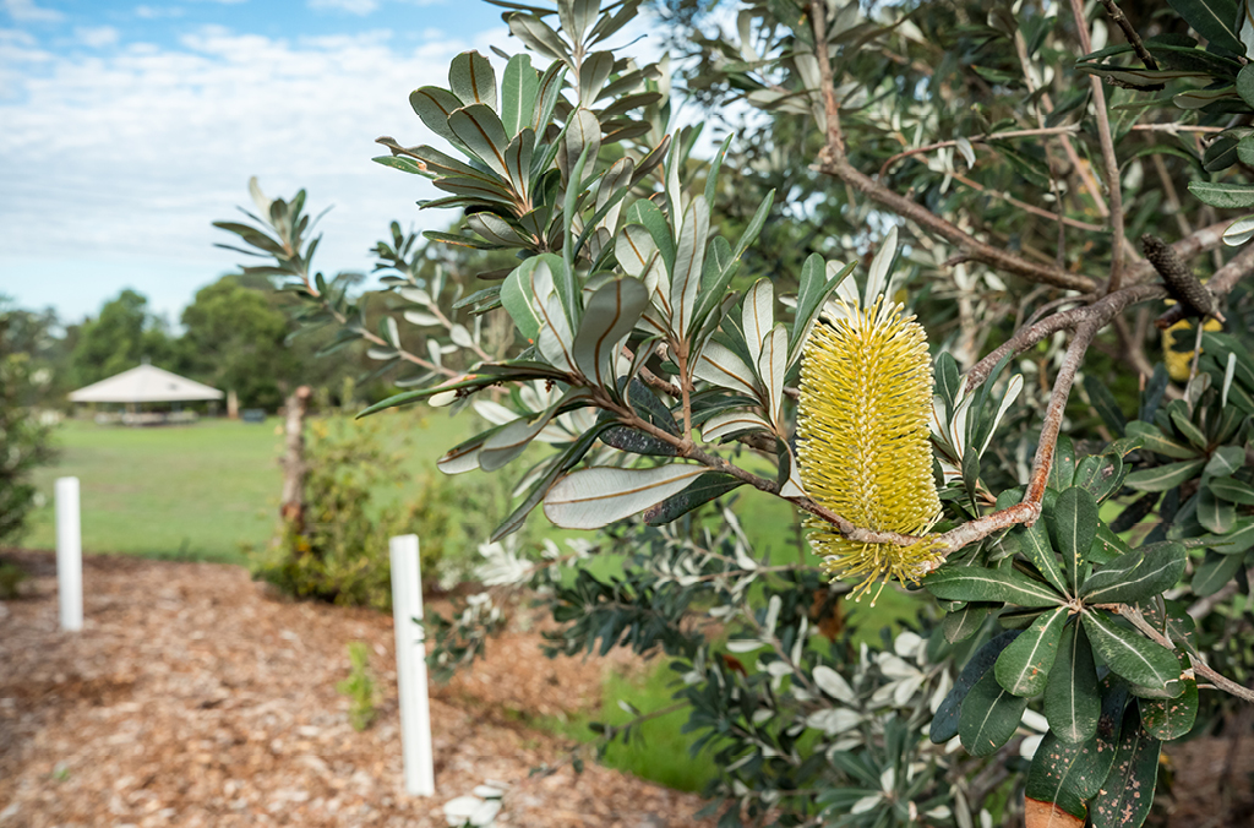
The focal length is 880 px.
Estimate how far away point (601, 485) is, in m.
0.376
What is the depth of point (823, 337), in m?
0.391
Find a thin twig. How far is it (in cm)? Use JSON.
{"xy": [980, 142], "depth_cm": 68.2}
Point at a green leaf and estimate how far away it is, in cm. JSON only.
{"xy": [614, 494], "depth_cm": 37.6}
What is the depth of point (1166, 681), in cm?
39.8
